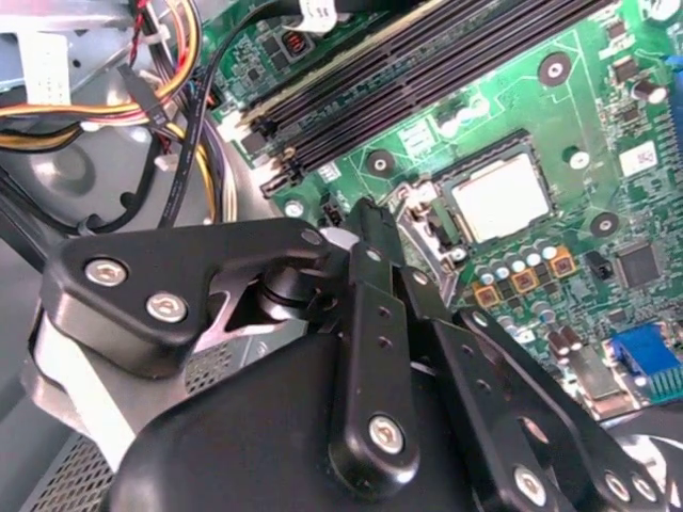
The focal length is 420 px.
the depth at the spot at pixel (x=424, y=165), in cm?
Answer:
18.2cm
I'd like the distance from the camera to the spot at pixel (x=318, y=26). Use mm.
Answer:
144mm
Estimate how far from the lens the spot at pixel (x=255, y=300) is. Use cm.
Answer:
11.3cm
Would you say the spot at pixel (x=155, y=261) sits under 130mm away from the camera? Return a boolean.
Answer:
true
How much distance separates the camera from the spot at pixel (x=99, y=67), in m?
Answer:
0.172m
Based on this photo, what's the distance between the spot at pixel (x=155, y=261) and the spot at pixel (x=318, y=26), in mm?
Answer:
106mm
